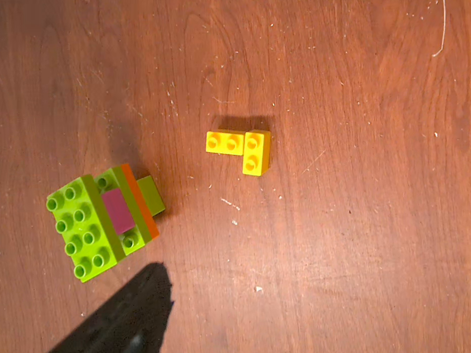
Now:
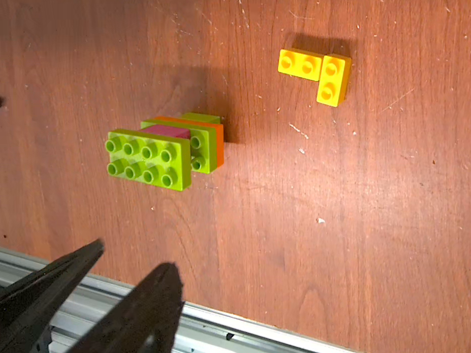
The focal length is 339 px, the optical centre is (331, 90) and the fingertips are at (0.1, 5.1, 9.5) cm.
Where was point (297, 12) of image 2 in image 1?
[221, 98]
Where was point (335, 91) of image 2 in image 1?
[257, 162]
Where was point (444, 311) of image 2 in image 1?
out of view
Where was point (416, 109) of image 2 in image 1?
[329, 168]
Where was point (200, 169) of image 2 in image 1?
[133, 247]
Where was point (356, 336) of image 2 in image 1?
out of view
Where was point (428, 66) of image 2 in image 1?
[334, 130]
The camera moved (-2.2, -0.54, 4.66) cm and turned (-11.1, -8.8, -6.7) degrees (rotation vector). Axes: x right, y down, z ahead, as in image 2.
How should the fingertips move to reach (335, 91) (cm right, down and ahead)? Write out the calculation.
Same point in image 1: (257, 162)
Lens distortion: small
Corrected for the turn = (257, 162) rotated by (11.1, 8.8, 6.7) degrees = (307, 89)
Parallax in x = 307 - 335 = -28 px
Pixels from centre = 307 - 331 = -24 px
Depth = (focal length · move right - pixels from centre · move ahead) / parallax = (339 · (-2.2) - (-24) · 4.66) / (-28) = (-745.8 - (-111.84)) / (-28) = -633.96 / (-28) = 22.6 cm
Right of the camera = (x - centre x) · depth / focal length = (335 - 331) · 22.6 / 339 = 0.3 cm
Down from the camera = (y - centre y) · depth / focal length = (91 - 90) · 22.6 / 339 = 0.1 cm
From the fingertips = (right, down, depth) - fingertips = (0.3, 0.1, 22.6) - (0.1, 5.1, 9.5) = (0.2, -5.0, 13.1) cm
Between the fingers? no
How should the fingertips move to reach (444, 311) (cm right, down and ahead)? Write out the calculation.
Same point in image 1: out of view, so can't triangulate
Depth by eye ≈ 25.5 cm
Right of the camera ≈ 8.6 cm
Down from the camera ≈ 15.6 cm
From the fingertips = (right, down, depth) - fingertips = (8.6, 15.6, 25.5) - (0.1, 5.1, 9.5) = (8.5, 10.5, 16.0) cm
Between the fingers? no
